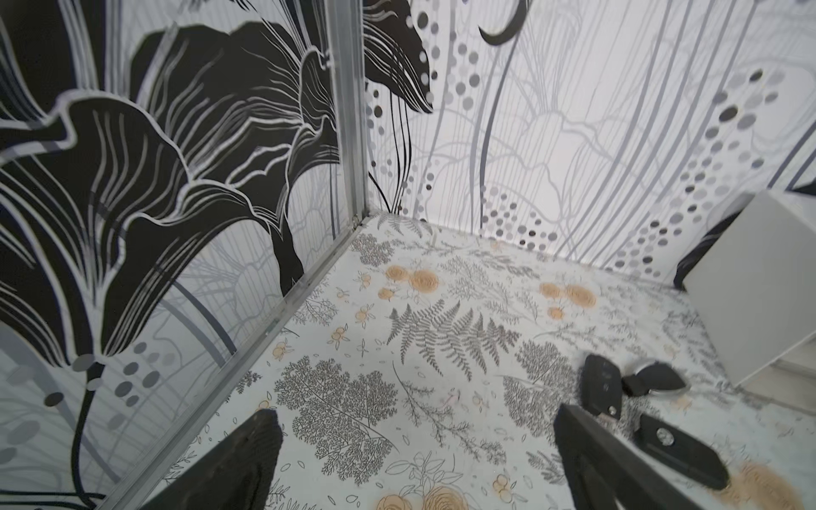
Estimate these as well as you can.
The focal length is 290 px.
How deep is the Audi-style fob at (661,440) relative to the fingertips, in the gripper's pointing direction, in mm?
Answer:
99 mm.
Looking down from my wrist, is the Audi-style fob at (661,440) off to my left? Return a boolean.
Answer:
False
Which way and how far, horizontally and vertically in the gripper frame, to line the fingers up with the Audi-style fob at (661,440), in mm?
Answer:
Right 226 mm, down 168 mm.
